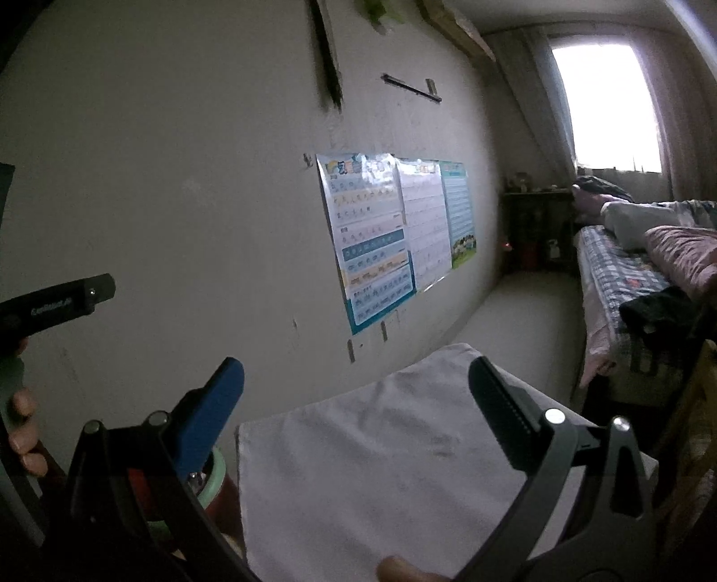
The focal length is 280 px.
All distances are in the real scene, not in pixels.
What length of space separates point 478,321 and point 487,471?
1.390 m

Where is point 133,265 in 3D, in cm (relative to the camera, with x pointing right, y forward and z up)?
(-46.9, 43.4, 3.5)

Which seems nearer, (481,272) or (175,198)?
(175,198)

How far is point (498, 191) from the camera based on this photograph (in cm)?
202.4

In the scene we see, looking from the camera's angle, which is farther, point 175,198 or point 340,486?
point 175,198

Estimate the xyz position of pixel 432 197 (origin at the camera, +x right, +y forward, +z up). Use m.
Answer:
(0.357, 1.231, 0.405)

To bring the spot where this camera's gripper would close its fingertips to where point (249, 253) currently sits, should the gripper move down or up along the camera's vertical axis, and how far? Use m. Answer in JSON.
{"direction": "up", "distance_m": 0.107}

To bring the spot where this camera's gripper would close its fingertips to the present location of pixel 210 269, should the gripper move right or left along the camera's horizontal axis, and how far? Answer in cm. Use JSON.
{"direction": "left", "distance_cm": 33.8}

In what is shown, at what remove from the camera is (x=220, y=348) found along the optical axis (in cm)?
58.9

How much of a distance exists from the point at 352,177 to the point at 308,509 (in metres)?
0.880

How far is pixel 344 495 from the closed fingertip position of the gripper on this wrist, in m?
0.315

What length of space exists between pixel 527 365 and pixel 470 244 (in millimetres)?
815

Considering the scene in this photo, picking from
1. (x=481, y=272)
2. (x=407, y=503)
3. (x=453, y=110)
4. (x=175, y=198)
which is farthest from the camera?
(x=481, y=272)

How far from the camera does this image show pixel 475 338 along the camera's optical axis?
1401 mm

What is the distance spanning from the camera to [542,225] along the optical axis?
201.5cm

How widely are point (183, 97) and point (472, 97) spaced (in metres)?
2.127

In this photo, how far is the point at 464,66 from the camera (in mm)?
1640

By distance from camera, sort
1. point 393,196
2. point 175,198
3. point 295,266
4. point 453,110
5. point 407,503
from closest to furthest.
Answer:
point 407,503, point 175,198, point 295,266, point 393,196, point 453,110

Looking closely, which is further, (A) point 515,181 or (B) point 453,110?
(A) point 515,181

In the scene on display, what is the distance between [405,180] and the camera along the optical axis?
1068 mm

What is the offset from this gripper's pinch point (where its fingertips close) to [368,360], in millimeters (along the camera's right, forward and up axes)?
(39, 839, -245)

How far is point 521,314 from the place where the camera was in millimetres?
1494

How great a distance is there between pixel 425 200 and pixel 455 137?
24.62 inches

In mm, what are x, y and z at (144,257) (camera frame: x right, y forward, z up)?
(-451, 451, 53)

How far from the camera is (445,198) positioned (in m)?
1.323

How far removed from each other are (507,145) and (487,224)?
1.025m

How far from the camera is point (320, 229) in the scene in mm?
787
